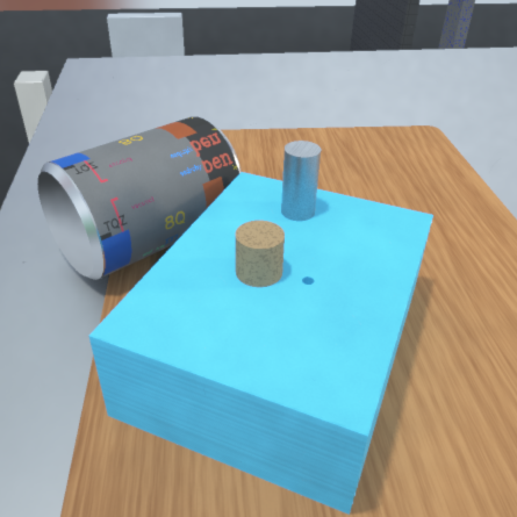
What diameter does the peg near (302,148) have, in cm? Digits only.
2

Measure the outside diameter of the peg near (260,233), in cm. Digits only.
2

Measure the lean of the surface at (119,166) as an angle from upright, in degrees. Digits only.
66

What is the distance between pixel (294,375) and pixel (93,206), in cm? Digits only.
15

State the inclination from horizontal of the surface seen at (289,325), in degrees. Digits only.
0

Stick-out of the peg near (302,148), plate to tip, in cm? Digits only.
4

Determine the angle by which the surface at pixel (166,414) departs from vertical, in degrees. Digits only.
0

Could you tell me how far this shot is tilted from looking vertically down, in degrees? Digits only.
52

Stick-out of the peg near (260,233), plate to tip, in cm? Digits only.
2

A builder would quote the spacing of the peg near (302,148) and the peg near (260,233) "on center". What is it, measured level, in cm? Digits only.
6

